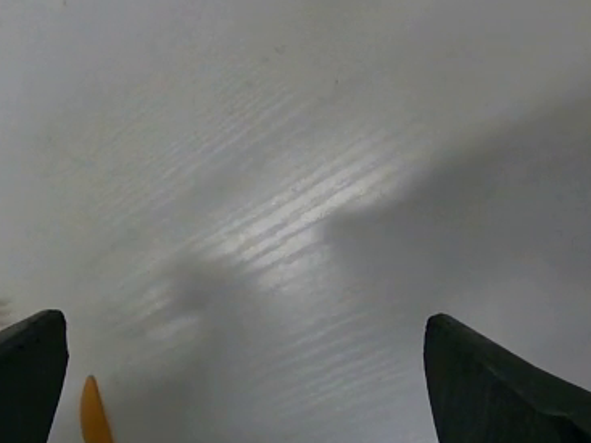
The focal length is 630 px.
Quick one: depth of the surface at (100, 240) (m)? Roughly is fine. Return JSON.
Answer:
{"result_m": 0.26}
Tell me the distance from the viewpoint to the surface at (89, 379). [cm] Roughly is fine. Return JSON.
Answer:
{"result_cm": 27}
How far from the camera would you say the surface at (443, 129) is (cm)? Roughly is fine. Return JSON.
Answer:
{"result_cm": 21}
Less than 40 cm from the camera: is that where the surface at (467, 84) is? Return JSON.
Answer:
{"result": true}
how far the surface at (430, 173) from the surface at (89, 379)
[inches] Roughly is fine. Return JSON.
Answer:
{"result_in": 7}
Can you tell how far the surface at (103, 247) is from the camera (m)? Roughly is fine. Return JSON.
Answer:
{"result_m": 0.26}
